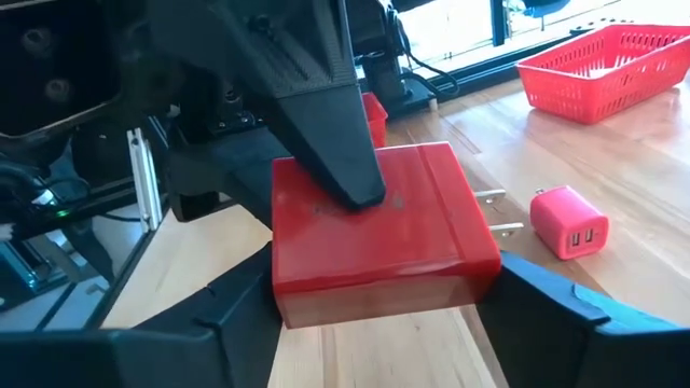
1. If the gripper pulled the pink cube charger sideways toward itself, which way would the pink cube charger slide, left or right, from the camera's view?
left
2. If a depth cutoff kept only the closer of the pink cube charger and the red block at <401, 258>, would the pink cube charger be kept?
no
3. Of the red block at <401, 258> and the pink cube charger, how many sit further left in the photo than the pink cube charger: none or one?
one
